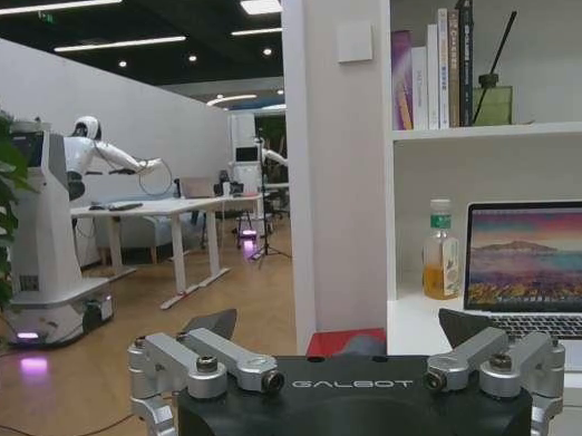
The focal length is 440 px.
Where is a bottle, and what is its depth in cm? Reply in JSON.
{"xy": [442, 255], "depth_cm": 87.6}
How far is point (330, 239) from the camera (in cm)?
116.1
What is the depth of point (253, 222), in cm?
580.4
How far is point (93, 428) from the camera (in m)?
1.77
